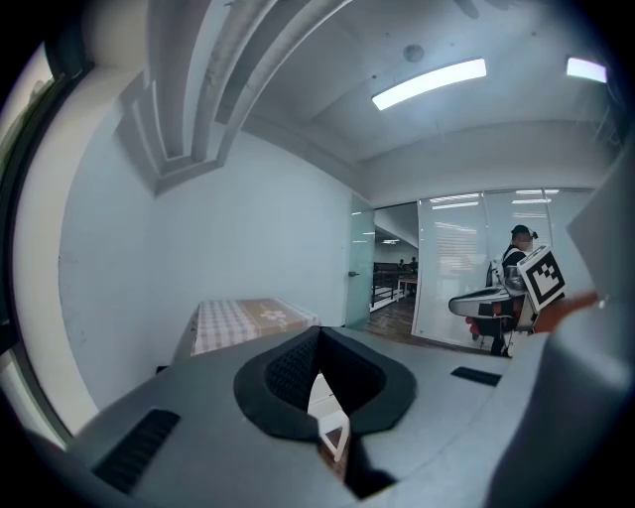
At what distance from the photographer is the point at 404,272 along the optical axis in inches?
156.22

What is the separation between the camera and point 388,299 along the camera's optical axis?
13.212 ft

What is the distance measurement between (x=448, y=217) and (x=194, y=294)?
330.6 cm

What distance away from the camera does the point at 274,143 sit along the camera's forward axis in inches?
63.24

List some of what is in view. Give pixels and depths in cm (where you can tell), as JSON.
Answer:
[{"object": "white chair", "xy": [324, 402]}, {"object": "table", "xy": [253, 318], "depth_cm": 87.6}]

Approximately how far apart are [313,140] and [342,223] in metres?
1.432

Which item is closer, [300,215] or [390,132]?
[300,215]

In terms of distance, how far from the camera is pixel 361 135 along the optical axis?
214.1 cm

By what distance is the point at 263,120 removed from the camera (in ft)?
4.941

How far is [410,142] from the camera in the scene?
6.718 ft

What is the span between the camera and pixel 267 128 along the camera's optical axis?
1.557 m

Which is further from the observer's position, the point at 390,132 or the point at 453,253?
the point at 390,132

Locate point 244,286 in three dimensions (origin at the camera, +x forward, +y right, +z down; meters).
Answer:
(1.332, -0.697, 0.317)

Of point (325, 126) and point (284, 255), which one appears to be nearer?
point (284, 255)

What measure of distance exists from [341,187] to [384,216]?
184.0 cm

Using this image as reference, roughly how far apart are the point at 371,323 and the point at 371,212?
213.1cm

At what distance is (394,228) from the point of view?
3.898 m

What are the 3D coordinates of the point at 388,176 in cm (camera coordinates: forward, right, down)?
(249.2, 134.8, -146.6)
